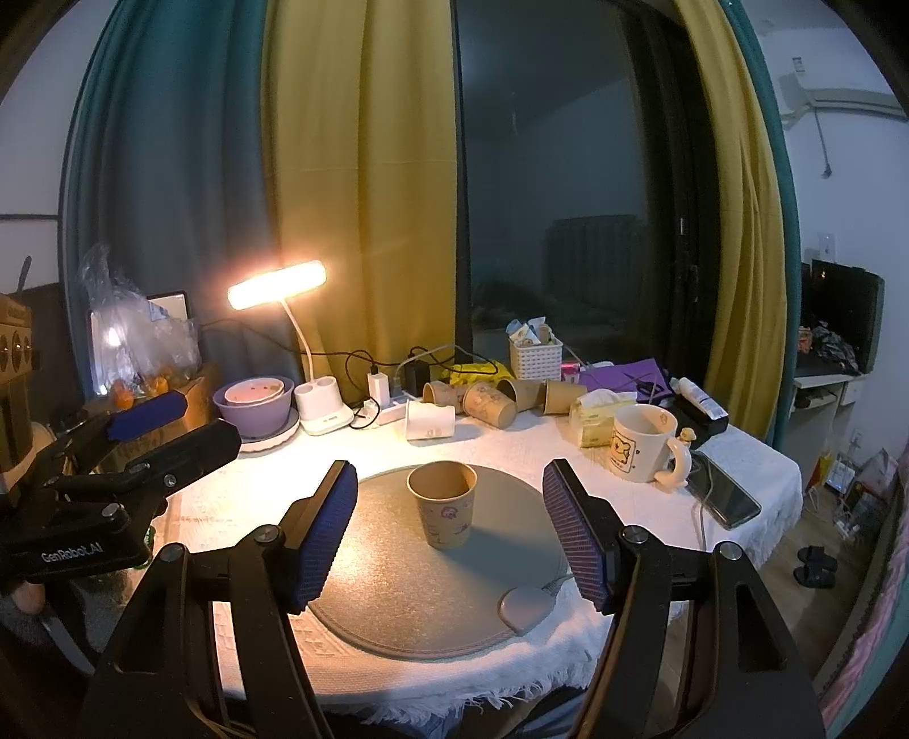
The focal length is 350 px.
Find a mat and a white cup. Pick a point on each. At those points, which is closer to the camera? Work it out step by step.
Mat: at (398, 597), depth ~ 29.3 cm
White cup: at (429, 421), depth ~ 58.2 cm
Comparison: 29.3 < 58.2
Closer to the camera: mat
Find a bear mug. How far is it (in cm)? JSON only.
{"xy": [645, 444], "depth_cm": 41.3}
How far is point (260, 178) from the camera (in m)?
0.481
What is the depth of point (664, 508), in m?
0.372
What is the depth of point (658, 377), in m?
0.668
